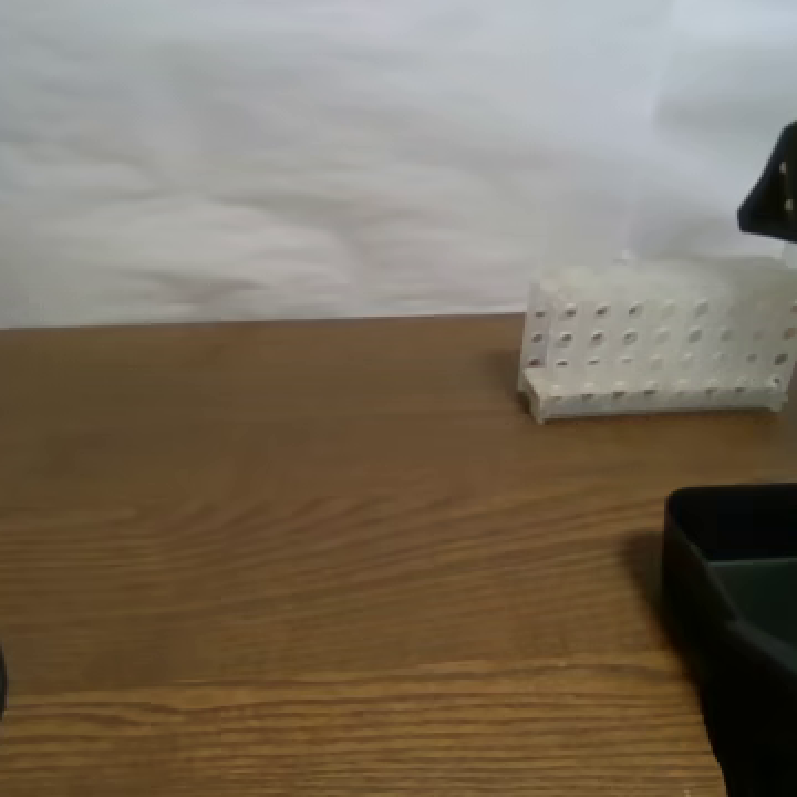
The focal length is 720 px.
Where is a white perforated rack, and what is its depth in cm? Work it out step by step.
Location: (665, 335)
Edges: (665, 263), (673, 411)
Apparent size = √((673 - 665)² + (411 - 263)²) = 148 px
Actual size ≈ 10.1 cm
Depth = focal length · actual size / apparent size = 720 · 10.1 / 148 = 49.1 cm
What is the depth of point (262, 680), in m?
0.30
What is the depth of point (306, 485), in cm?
42.3
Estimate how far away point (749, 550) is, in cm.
35.9
